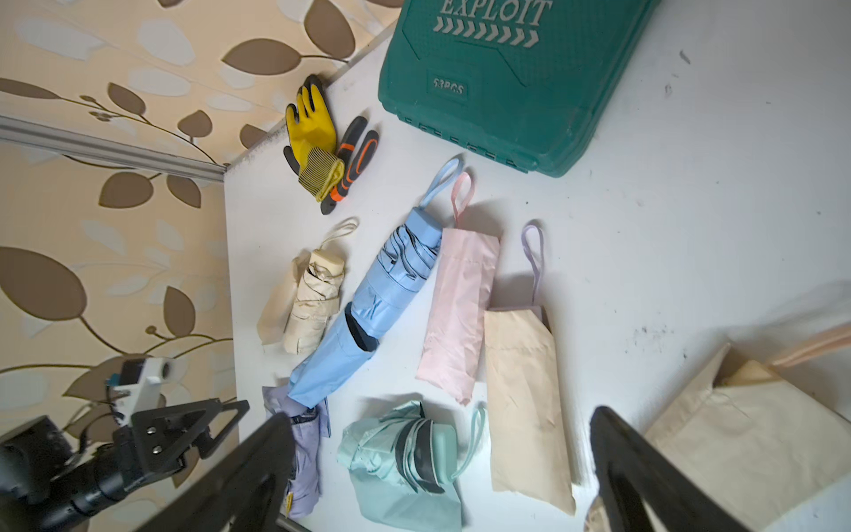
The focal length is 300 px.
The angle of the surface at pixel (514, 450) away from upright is 79 deg.
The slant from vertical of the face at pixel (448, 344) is 86 deg.
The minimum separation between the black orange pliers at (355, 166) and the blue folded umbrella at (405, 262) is 0.113 m.
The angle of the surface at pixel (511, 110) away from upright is 86 deg.
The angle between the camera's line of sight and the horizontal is 53 deg.
